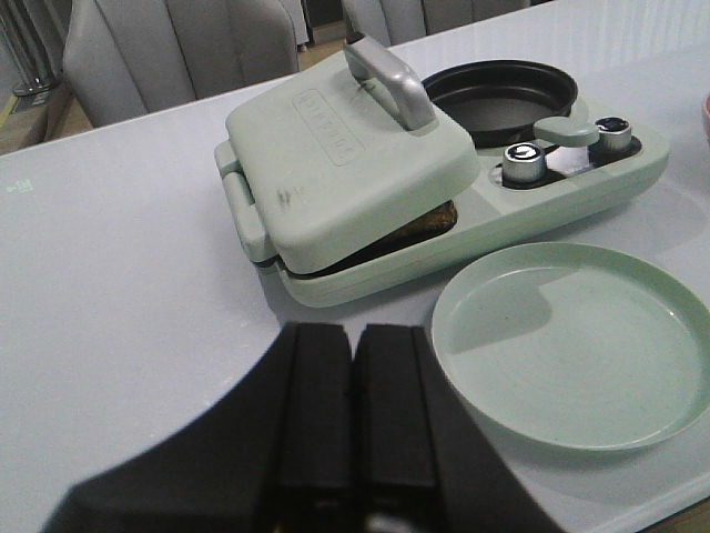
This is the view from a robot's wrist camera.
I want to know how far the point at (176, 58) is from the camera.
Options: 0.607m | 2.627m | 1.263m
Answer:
1.263m
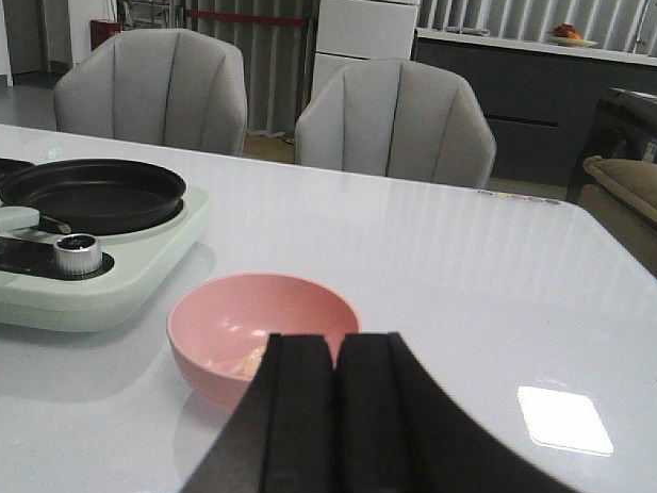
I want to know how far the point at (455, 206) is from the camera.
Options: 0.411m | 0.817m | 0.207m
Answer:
0.817m
